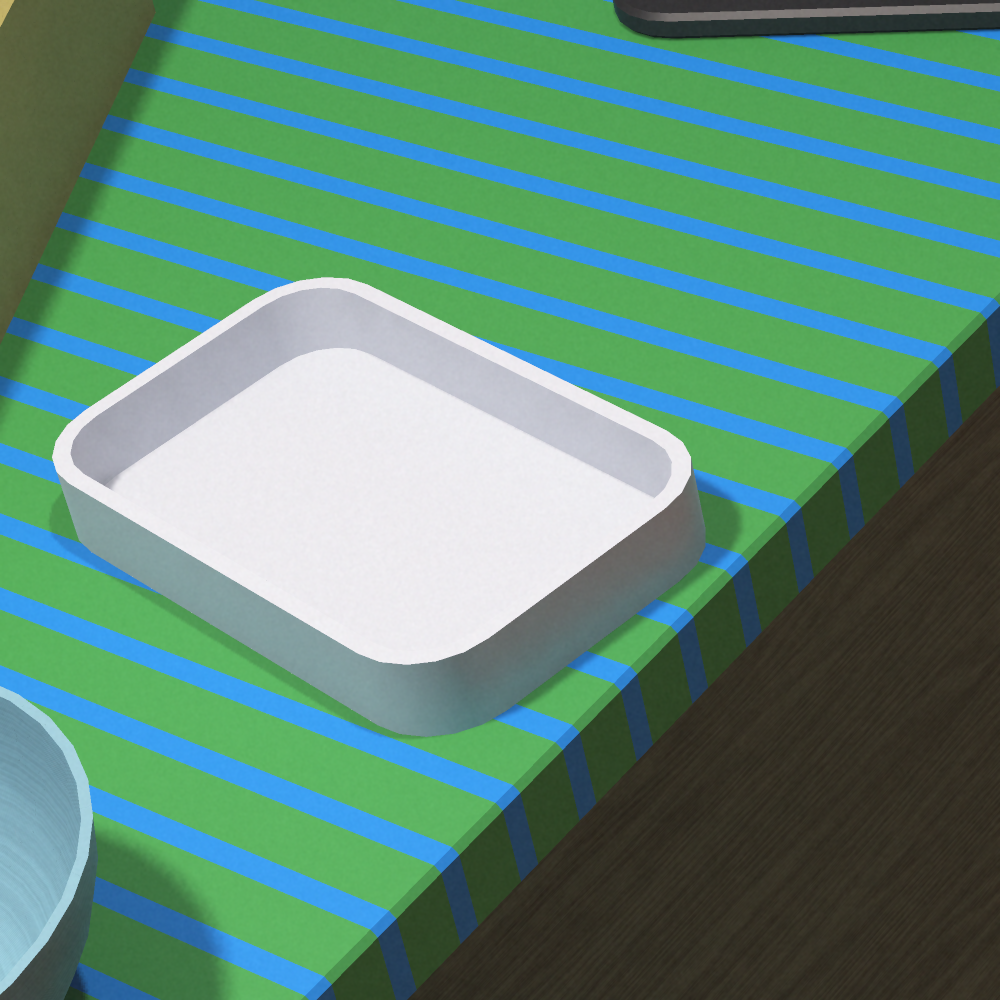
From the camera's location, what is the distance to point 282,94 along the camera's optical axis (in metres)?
1.34

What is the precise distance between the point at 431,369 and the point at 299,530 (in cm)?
7.3

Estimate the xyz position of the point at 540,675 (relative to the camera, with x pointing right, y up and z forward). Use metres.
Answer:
(0.011, -0.048, 1.058)

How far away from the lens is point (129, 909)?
1.02 metres

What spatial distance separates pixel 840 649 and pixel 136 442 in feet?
3.04

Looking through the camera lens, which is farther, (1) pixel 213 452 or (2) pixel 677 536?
(1) pixel 213 452

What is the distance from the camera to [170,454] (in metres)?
1.17

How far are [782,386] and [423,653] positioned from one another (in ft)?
0.55

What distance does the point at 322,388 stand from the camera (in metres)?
1.19

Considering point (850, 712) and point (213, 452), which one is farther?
point (850, 712)

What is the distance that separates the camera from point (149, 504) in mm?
1156

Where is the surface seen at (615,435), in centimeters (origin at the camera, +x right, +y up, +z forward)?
(3.3, 1.8, 110.9)

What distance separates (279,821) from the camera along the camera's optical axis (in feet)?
3.40

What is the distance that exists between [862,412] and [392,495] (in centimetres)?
13.9

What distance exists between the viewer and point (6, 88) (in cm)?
125.9

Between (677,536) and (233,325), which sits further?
(233,325)

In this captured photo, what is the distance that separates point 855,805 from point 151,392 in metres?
0.85

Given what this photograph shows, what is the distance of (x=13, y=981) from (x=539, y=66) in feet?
1.65

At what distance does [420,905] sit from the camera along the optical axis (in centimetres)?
100.7

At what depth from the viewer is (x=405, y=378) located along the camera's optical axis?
1182 millimetres

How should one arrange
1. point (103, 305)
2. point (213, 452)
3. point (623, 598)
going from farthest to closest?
point (103, 305)
point (213, 452)
point (623, 598)

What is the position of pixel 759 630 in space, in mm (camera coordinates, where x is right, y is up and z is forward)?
(74, -37, 1103)

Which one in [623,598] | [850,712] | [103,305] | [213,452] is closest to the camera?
[623,598]
